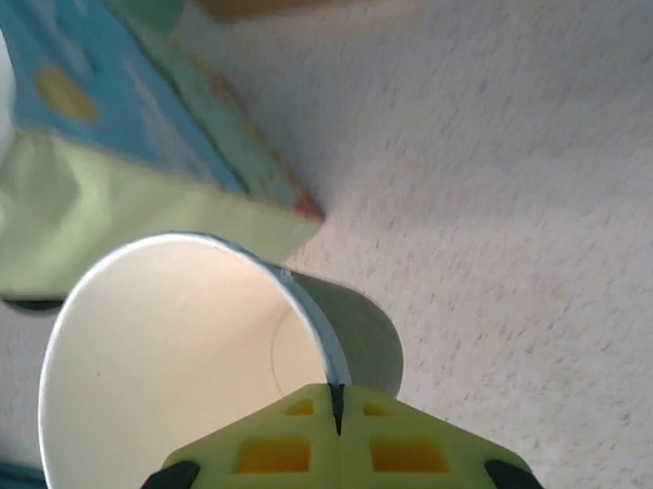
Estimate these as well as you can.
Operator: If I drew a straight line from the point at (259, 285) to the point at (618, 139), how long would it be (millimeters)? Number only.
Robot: 293
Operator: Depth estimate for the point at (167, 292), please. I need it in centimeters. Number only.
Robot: 14
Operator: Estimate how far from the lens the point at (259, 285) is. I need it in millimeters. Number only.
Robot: 163
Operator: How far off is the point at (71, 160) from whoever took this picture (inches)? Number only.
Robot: 8
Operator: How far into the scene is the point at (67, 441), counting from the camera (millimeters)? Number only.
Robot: 125
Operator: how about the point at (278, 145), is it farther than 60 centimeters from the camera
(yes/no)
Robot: No
